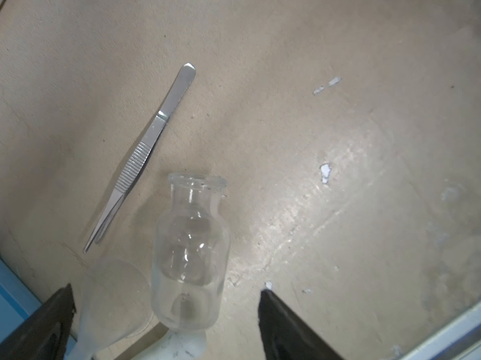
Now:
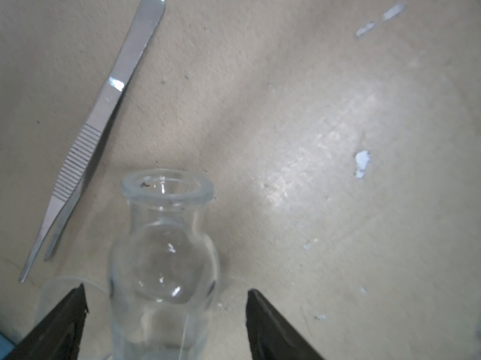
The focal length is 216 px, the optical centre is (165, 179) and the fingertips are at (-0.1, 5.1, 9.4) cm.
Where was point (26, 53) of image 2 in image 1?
[102, 96]
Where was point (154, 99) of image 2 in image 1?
[186, 128]
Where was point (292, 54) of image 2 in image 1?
[275, 103]
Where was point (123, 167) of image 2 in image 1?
[161, 173]
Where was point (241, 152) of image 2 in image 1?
[244, 164]
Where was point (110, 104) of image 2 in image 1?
[158, 129]
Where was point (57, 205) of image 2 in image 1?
[117, 195]
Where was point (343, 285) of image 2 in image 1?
[321, 263]
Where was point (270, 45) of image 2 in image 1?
[261, 97]
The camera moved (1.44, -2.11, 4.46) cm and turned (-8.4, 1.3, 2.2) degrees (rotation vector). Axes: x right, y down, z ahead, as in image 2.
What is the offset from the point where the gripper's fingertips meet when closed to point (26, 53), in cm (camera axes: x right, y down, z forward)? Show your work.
Same point in image 1: (102, 96)
Lens distortion: small
Without the rotation = (102, 96) rotated by (8.4, -1.3, -2.2) degrees = (88, 59)
Disparity in x = 88 - 26 = 62 px
Pixels from centre = 88 - 165 = -77 px
Depth = (focal length * move right - pixels from centre * move ahead) / disparity = (216 * 1.44 - (-77) * 4.46) / 62 = (311.04 - (-343.42)) / 62 = 654.46 / 62 = 10.6 cm
Right of the camera: about -6.8 cm
Down from the camera: about -5.9 cm
From the fingertips = (right, down, depth) - fingertips = (-6.8, -5.9, 10.6) - (-0.1, 5.1, 9.4) = (-6.7, -11.0, 1.2) cm
Between the fingers? no
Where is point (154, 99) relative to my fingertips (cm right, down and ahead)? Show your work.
Same point in image 1: (186, 128)
Lens distortion: small
Without the rotation = (186, 128) rotated by (8.4, -1.3, -2.2) degrees = (179, 93)
Disparity in x = 179 - 154 = 25 px
Pixels from centre = 179 - 165 = 14 px
Depth = (focal length * move right - pixels from centre * move ahead) / disparity = (216 * 1.44 - 14 * 4.46) / 25 = (311.04 - 62.44) / 25 = 248.6 / 25 = 9.9 cm
Right of the camera: about -0.5 cm
Down from the camera: about -3.4 cm
From the fingertips = (right, down, depth) - fingertips = (-0.5, -3.4, 9.9) - (-0.1, 5.1, 9.4) = (-0.4, -8.5, 0.5) cm
Between the fingers? no
